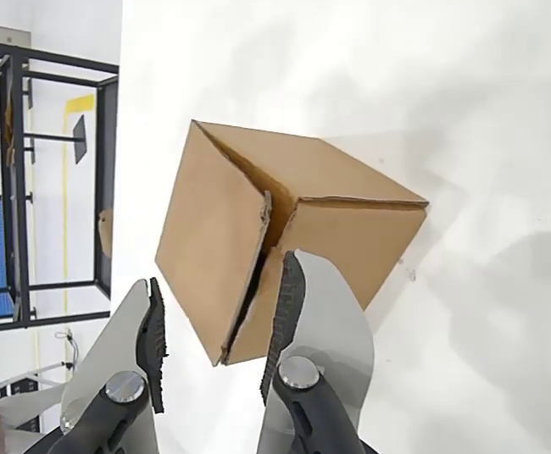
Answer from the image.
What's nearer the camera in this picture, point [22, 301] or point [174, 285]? It looks like point [174, 285] is nearer.
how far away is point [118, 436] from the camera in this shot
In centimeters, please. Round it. Around 7 cm.
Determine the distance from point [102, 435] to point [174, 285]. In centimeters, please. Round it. My estimate is 13 cm.
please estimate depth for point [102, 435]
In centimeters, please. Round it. Looks like 7 cm.
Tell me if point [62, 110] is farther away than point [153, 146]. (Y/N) Y
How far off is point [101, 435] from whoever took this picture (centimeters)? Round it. Roughly 7 cm.
